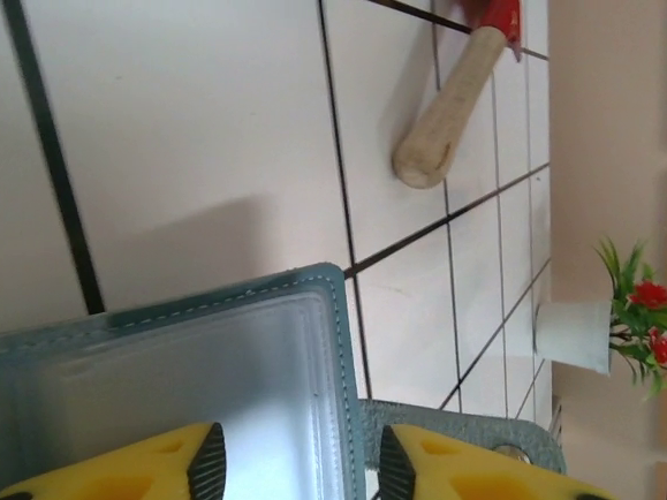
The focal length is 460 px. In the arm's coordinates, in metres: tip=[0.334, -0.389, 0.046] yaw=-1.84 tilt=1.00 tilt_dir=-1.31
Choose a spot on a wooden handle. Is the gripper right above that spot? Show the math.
Wooden handle: at (448, 115)
Where the gripper would land: (230, 424)
Gap right in the picture ~ 0.116 m
Gap up in the picture ~ 0.101 m
Picture right, in the arm's axes = (cos(yaw), sin(yaw)) = (cos(-1.84), sin(-1.84)) = (-0.266, -0.964)
Picture up, in the arm's axes = (-sin(yaw), cos(yaw)) = (0.964, -0.266)
Move = gap right * picture right + gap up * picture up = 0.116 * (-0.266, -0.964) + 0.101 * (0.964, -0.266) = (0.067, -0.139) m
Target = tip + move = (0.334, -0.389) + (0.067, -0.139) = (0.401, -0.528) m
Distance to move = sqrt(0.067**2 + (-0.139)**2) = 0.154 m
Lined up (within 0.02 m)? 0.154 >= 0.02, so no
